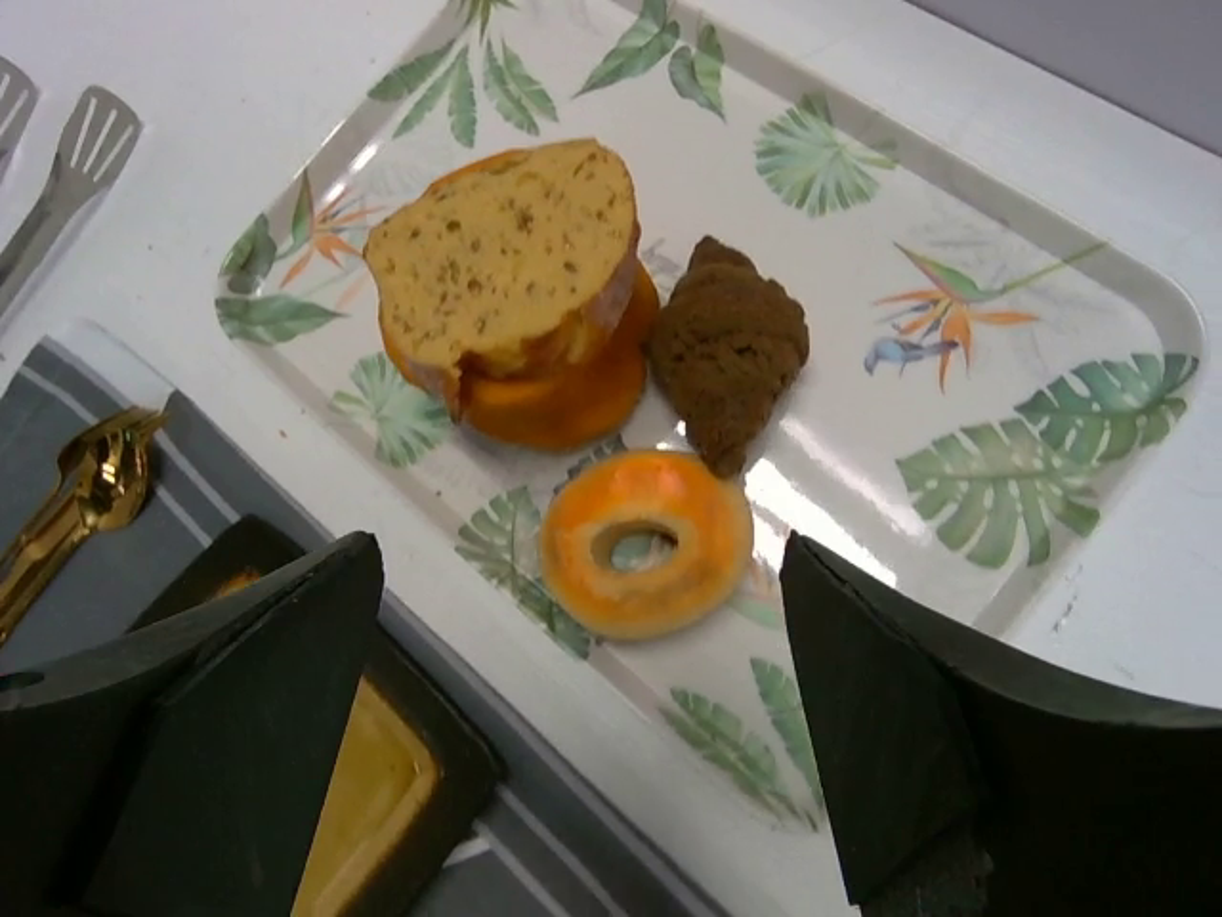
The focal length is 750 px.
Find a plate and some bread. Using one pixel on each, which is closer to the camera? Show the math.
Plate: at (1003, 363), depth ≈ 35.1 cm
Bread: at (503, 272), depth ≈ 28.6 cm
Depths: 28.6 < 35.1
Closer to the camera: bread
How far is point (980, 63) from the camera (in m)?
0.38
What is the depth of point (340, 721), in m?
0.13
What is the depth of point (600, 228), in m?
0.28
